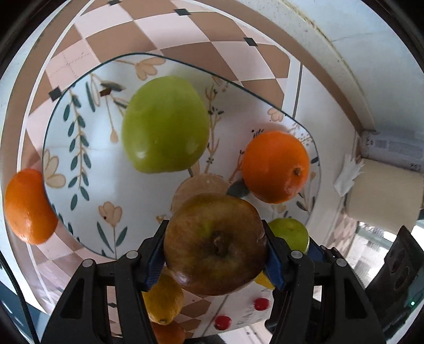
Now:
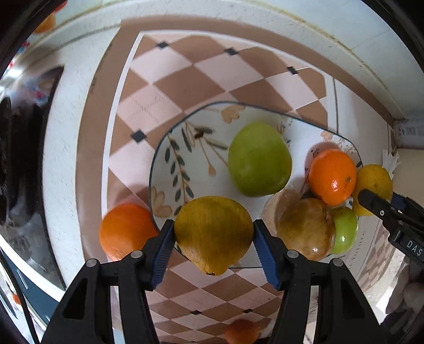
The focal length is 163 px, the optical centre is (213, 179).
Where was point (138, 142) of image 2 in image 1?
[53, 101]
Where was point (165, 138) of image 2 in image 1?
[66, 92]
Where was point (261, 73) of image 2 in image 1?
[209, 36]
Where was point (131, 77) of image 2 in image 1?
[70, 32]
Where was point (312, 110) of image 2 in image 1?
[264, 86]
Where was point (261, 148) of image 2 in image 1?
[158, 102]
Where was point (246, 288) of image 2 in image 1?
hidden
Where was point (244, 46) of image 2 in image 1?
[200, 9]
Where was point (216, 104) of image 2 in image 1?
[131, 55]
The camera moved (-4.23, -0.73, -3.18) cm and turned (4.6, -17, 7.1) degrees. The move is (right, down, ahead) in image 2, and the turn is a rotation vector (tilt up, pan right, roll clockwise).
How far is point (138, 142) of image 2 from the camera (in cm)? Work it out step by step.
In image 1: (53, 101)
Lens distortion: too large to triangulate
Depth by eye ≈ 15.0 cm
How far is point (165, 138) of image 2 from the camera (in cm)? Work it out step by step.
In image 1: (66, 92)
Lens distortion: too large to triangulate
Depth by eye ≈ 12.6 cm
